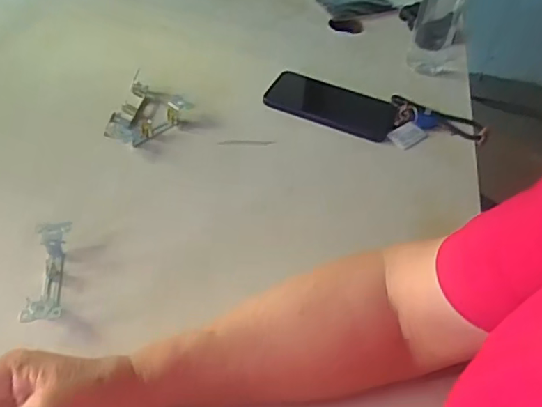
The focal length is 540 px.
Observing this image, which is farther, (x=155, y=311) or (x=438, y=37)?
(x=438, y=37)

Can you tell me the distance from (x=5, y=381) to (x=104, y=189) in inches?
10.50

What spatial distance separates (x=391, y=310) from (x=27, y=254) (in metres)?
0.33

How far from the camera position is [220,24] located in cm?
94.1

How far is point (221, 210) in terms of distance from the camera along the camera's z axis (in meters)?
0.61

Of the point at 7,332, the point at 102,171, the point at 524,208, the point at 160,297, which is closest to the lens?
the point at 524,208

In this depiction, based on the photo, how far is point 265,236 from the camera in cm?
62.3

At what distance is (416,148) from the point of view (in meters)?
0.67

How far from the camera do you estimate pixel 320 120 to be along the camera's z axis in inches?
27.46

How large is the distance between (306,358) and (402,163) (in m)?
0.33

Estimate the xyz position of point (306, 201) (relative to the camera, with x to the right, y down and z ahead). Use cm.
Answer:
(4.3, -0.2, 63.8)

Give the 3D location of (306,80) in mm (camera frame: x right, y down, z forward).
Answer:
(49, -168, 734)

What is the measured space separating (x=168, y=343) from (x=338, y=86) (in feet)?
1.49

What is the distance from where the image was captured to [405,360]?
42.5 centimetres

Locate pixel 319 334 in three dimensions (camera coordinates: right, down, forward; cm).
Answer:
(3.7, 10.1, 41.1)

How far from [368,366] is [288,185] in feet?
0.89

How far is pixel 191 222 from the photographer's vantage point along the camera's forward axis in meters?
0.59

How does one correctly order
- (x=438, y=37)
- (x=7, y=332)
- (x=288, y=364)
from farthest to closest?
(x=438, y=37), (x=7, y=332), (x=288, y=364)

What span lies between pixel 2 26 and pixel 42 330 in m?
0.61

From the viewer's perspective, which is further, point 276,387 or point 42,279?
point 42,279

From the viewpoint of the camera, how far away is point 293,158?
0.66 meters

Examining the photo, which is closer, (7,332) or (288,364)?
(288,364)

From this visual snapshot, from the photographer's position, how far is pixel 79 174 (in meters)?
0.57
